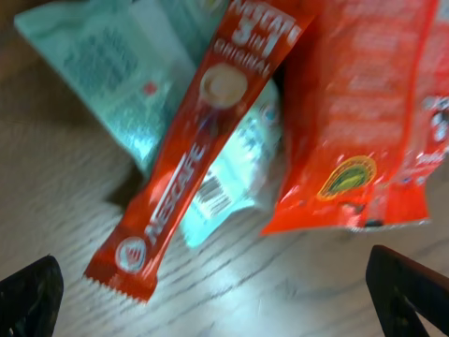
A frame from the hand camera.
<question>To align with the stationary gripper, must the pale green packet at pixel x=110, y=43 move right? (Y/N)</question>
<answer>Y</answer>
<question>Relative to the gripper, is the red plastic snack packet at pixel x=376, y=61 on the left side? (Y/N)</question>
<answer>N</answer>
<question>Would a 9 cm forward shift leave the gripper's fingertips short of the pale green packet at pixel x=110, y=43? (Y/N)</question>
<answer>N</answer>
